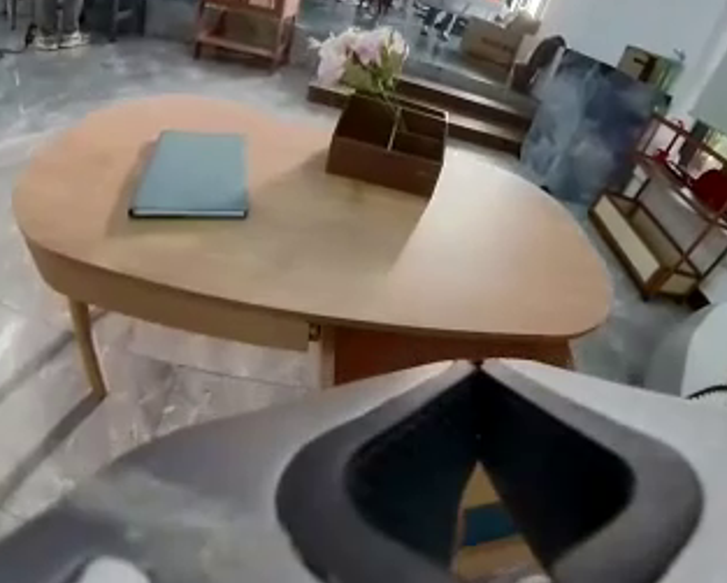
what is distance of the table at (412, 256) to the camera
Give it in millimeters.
478

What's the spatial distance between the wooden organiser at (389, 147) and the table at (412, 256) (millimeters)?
196

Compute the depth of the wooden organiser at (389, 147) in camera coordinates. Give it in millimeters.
539

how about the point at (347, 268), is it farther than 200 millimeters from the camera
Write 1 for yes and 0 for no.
1

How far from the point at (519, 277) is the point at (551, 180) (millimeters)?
1427

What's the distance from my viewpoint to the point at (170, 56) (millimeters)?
1870

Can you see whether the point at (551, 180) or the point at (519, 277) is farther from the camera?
point at (551, 180)

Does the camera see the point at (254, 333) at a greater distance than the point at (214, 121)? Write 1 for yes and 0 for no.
0

